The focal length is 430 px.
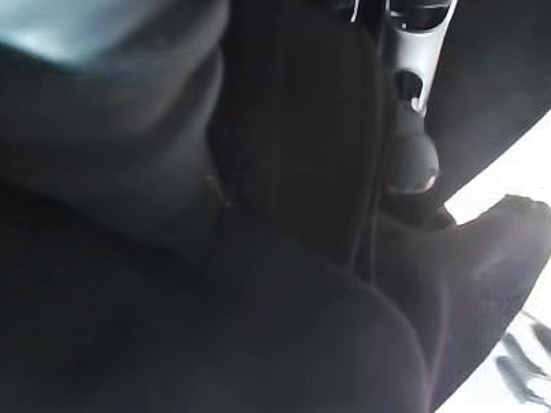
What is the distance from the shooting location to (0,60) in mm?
50

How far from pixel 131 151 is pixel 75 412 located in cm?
3.7

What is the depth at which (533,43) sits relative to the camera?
144 mm

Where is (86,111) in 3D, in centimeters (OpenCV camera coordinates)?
(-2.4, -1.2, 5.4)

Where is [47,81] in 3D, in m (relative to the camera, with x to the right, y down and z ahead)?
(-0.027, -0.015, 0.051)

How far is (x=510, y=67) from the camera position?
14.7 cm

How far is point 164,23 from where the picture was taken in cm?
5.3

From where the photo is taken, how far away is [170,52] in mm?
54

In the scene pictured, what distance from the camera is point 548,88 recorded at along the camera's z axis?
14.7cm

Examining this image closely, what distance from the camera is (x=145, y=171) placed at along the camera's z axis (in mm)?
61

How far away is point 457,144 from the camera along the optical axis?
0.155 meters

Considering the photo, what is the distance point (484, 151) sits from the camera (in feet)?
0.509

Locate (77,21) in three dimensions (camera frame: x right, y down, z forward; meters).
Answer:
(-0.022, -0.020, 0.048)
